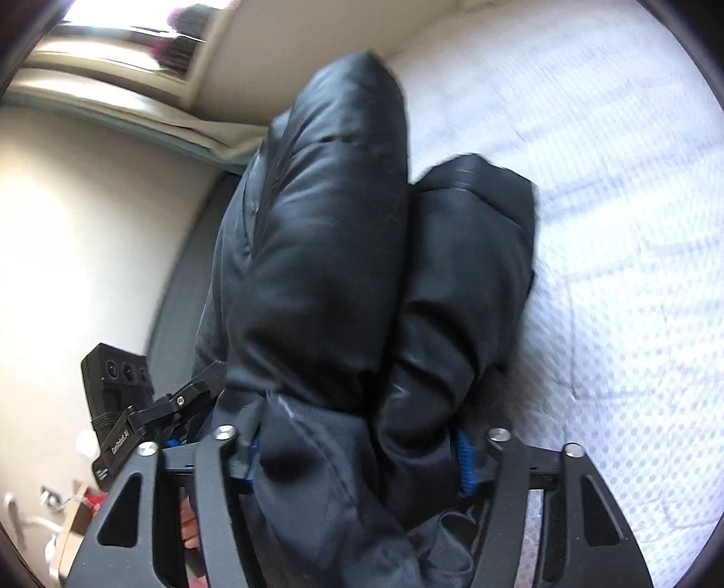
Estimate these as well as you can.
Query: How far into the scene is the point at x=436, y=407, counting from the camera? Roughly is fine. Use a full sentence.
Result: The depth of the point at x=436, y=407 is 8 cm.
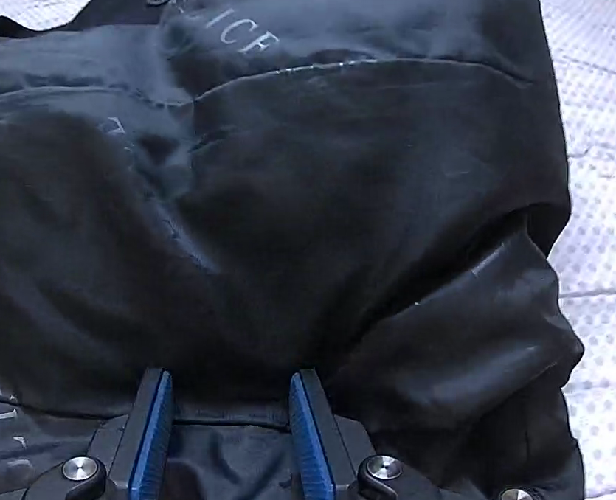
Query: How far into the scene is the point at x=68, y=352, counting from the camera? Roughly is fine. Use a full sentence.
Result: The depth of the point at x=68, y=352 is 11 cm.
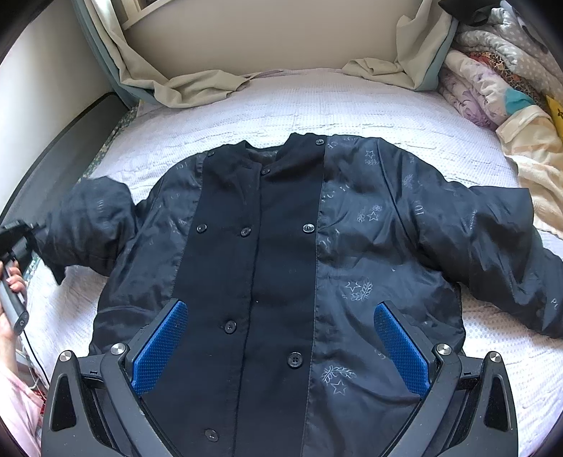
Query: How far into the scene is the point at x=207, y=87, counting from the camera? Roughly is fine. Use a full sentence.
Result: The depth of the point at x=207, y=87 is 67 cm.
